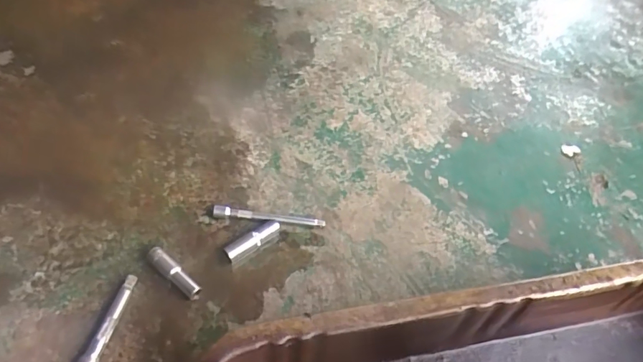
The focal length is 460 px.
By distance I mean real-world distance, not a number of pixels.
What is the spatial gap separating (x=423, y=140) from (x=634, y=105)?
1.438 feet

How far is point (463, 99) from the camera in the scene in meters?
0.83

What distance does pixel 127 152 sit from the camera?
0.69m

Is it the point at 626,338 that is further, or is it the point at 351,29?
the point at 351,29

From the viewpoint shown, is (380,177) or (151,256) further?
(380,177)

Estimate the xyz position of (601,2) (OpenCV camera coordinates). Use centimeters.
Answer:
(67.6, -43.1, 110.2)

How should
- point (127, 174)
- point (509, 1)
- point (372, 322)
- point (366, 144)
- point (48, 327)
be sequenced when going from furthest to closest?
point (509, 1) > point (366, 144) > point (127, 174) > point (48, 327) > point (372, 322)

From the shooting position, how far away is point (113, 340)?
0.50 m

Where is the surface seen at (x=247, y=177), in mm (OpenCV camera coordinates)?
(-109, -5, 667)

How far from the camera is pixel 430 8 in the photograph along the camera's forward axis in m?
1.02

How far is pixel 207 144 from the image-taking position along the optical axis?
2.301ft

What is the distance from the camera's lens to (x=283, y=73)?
833mm

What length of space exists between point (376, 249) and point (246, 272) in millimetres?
174

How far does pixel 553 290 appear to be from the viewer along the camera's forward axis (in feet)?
1.57

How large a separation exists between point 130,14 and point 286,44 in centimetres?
32.0

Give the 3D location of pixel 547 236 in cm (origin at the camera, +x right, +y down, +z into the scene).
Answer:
(32.0, 7.9, 64.5)

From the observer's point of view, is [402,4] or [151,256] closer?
[151,256]

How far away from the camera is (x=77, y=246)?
0.58m

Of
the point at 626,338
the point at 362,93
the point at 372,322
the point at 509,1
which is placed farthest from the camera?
the point at 509,1

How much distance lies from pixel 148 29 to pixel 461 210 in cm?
68.1

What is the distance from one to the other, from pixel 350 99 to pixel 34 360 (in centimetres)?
58.3

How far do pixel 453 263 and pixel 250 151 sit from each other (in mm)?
338

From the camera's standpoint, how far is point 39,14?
0.88 m
